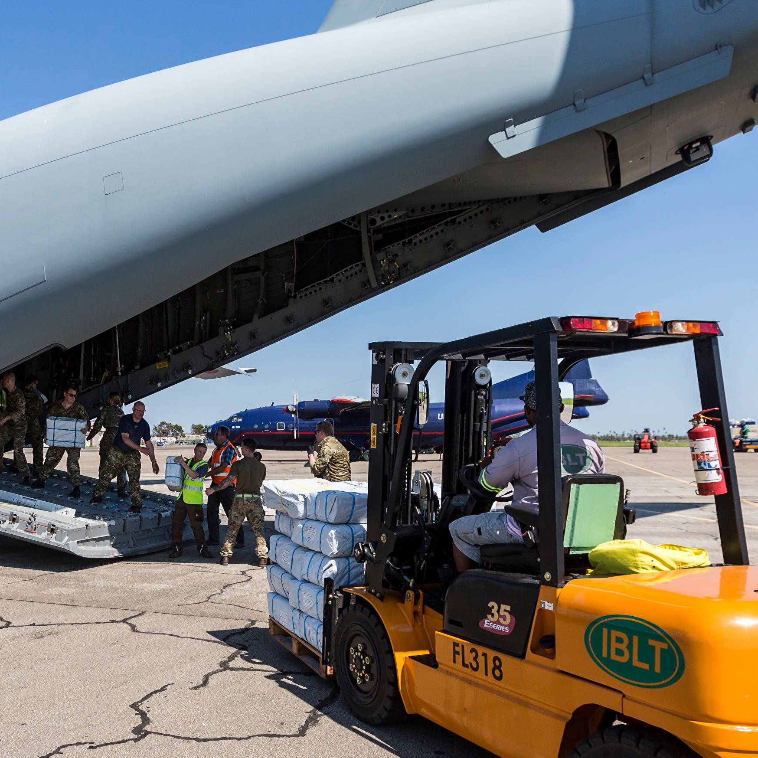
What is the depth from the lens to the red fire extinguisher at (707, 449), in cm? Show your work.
Opposite edges: (699, 412), (713, 495)
Real span parallel to the image plane ≈ 36.3 cm
Apparent span = √((713 - 699)² + (495 - 412)²) = 84 px
Focal length ≈ 810 px
Depth = focal length · real span / apparent span = 810 · 36.3 / 84 = 350.0 cm
